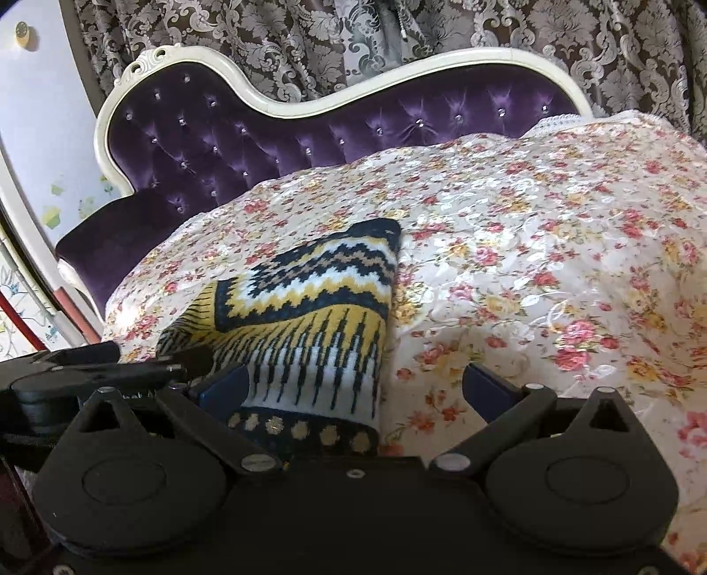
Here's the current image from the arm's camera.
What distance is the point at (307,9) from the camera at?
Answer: 52.9 cm.
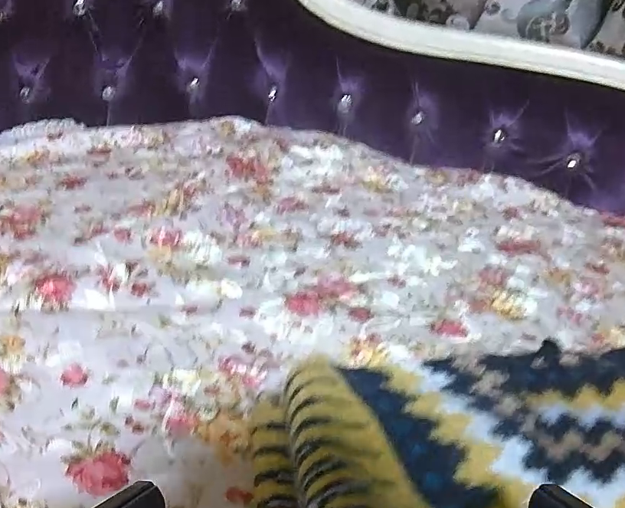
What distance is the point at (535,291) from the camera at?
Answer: 37.2 cm.
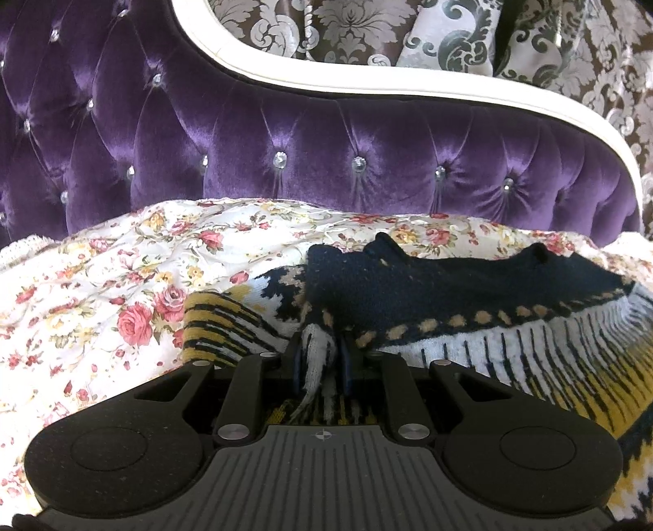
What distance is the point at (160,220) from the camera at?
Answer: 25.7 cm.
